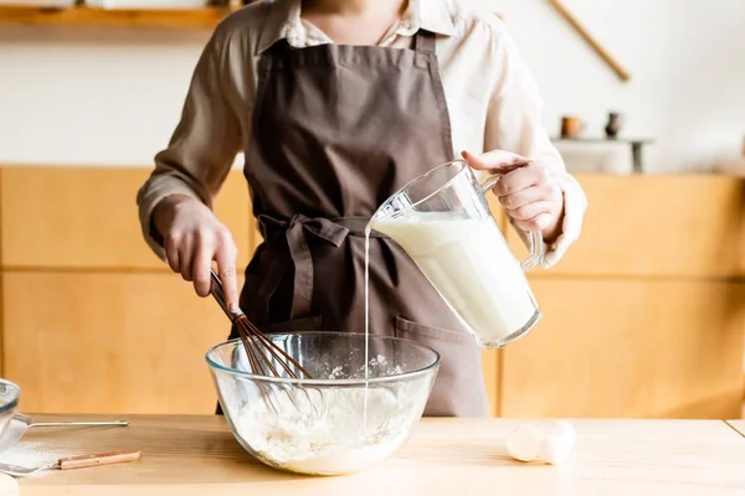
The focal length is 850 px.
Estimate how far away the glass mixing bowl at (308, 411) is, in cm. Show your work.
Edges: (205, 361), (440, 361)
Real span ≈ 22.9 cm
Span in the image = 440 - 205 = 235 px
Distance = focal length · real span / span in the image = 850 · 22.9 / 235 = 82.8 cm
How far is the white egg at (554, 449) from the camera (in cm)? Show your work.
Edges: (538, 446), (573, 446)
Real span ≈ 3.6 cm
Span in the image = 573 - 538 = 35 px
Distance = focal length · real span / span in the image = 850 · 3.6 / 35 = 87.4 cm
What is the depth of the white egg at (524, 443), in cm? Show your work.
Edges: (524, 424), (524, 461)
Real span ≈ 3.8 cm
Span in the image = 461 - 424 = 37 px
Distance = focal length · real span / span in the image = 850 · 3.8 / 37 = 87.3 cm
